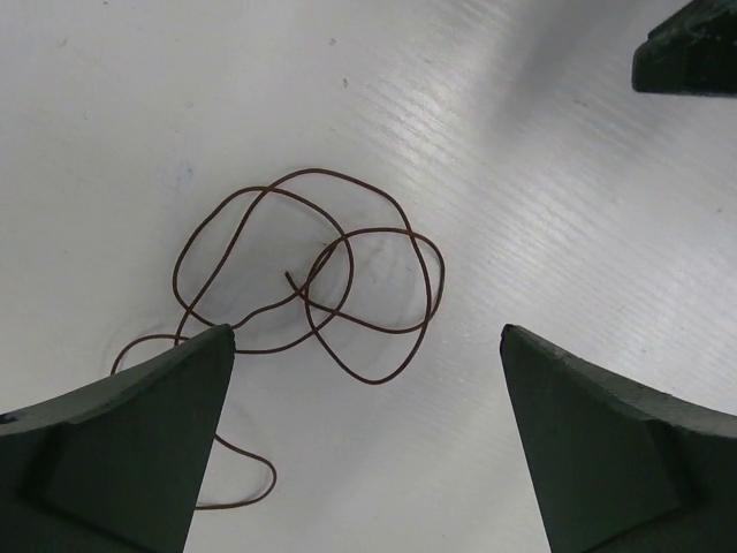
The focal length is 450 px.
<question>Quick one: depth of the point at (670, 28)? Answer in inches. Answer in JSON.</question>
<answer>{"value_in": 4.1}</answer>
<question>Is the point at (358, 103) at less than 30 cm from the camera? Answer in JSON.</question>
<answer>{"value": true}</answer>
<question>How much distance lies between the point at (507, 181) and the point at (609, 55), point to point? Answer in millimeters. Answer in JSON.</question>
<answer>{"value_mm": 66}</answer>
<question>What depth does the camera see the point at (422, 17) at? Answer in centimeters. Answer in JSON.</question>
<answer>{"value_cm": 18.4}</answer>
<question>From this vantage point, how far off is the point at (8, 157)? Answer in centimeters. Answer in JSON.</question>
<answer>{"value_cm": 19.1}</answer>
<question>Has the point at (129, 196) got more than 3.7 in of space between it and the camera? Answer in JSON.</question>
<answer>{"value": true}</answer>
